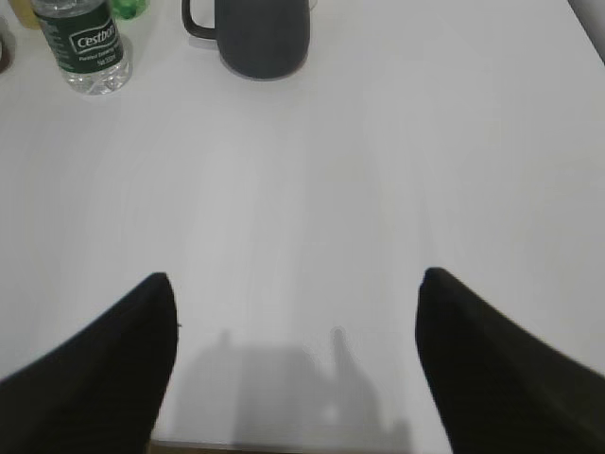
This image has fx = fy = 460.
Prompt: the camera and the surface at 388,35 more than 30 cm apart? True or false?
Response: true

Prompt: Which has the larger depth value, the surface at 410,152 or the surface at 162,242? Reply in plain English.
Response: I'd go with the surface at 410,152.

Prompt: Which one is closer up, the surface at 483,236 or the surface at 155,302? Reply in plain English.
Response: The surface at 155,302.

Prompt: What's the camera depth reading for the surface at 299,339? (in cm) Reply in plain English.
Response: Depth: 28.7 cm.

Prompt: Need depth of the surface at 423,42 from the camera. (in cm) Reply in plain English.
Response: I'd say 46.8 cm.

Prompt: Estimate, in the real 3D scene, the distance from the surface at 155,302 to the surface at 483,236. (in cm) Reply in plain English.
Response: Roughly 28.2 cm.

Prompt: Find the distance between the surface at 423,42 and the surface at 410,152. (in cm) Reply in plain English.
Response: About 15.3 cm apart.

